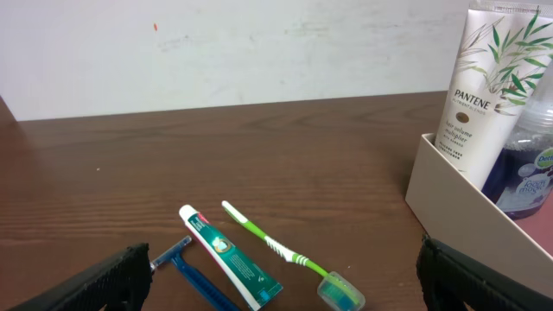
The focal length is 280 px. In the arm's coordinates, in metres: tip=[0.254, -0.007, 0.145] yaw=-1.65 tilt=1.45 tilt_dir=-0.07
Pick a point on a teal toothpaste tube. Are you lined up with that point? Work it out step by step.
Teal toothpaste tube: pixel (257, 288)
Spot straight below the gripper: below the picture
Gap right in the picture ≈ -0.023 m
Gap up in the picture ≈ 0.082 m
Picture right, in the arm's axes = (cos(yaw), sin(yaw)) = (cos(-1.65), sin(-1.65)) = (-0.079, -0.997)
Picture up, in the arm's axes = (-sin(yaw), cos(yaw)) = (0.997, -0.079)
Move = gap right × picture right + gap up × picture up = -0.023 × (-0.079, -0.997) + 0.082 × (0.997, -0.079) = (0.084, 0.016) m
Goal = tip + move = (0.254, -0.007) + (0.084, 0.016) = (0.338, 0.009) m
Length of the move = √(0.084² + 0.016²) = 0.086 m
Lined up (within 0.02 m)? 0.086 ≥ 0.02, so no
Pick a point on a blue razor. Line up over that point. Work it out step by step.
Blue razor: pixel (210, 292)
Spot straight below the gripper: below the picture
Gap right in the picture ≈ -0.066 m
Gap up in the picture ≈ 0.082 m
Picture right, in the arm's axes = (cos(yaw), sin(yaw)) = (cos(-1.65), sin(-1.65)) = (-0.079, -0.997)
Picture up, in the arm's axes = (-sin(yaw), cos(yaw)) = (0.997, -0.079)
Move = gap right × picture right + gap up × picture up = -0.066 × (-0.079, -0.997) + 0.082 × (0.997, -0.079) = (0.087, 0.059) m
Goal = tip + move = (0.254, -0.007) + (0.087, 0.059) = (0.341, 0.052) m
Length of the move = √(0.087² + 0.059²) = 0.105 m
Lined up to begin with (within 0.02 m)? 0.105 ≥ 0.02, so no
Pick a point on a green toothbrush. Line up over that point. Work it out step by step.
Green toothbrush: pixel (340, 295)
Spot straight below the gripper: below the picture
Gap right in the picture ≈ 0.048 m
Gap up in the picture ≈ 0.072 m
Picture right, in the arm's axes = (cos(yaw), sin(yaw)) = (cos(-1.65), sin(-1.65)) = (-0.079, -0.997)
Picture up, in the arm's axes = (-sin(yaw), cos(yaw)) = (0.997, -0.079)
Move = gap right × picture right + gap up × picture up = 0.048 × (-0.079, -0.997) + 0.072 × (0.997, -0.079) = (0.068, -0.054) m
Goal = tip + move = (0.254, -0.007) + (0.068, -0.054) = (0.322, -0.061) m
Length of the move = √(0.068² + (-0.054)²) = 0.087 m
Lined up to begin with (within 0.02 m)? 0.087 ≥ 0.02, so no
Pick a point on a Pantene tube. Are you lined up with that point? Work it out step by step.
Pantene tube: pixel (505, 48)
Spot straight below the gripper: below the picture
Gap right in the picture ≈ 0.162 m
Gap up in the picture ≈ 0.146 m
Picture right, in the arm's axes = (cos(yaw), sin(yaw)) = (cos(-1.65), sin(-1.65)) = (-0.079, -0.997)
Picture up, in the arm's axes = (-sin(yaw), cos(yaw)) = (0.997, -0.079)
Move = gap right × picture right + gap up × picture up = 0.162 × (-0.079, -0.997) + 0.146 × (0.997, -0.079) = (0.133, -0.173) m
Goal = tip + move = (0.254, -0.007) + (0.133, -0.173) = (0.387, -0.180) m
Length of the move = √(0.133² + (-0.173)²) = 0.218 m
Lined up (within 0.02 m)? 0.218 ≥ 0.02, so no
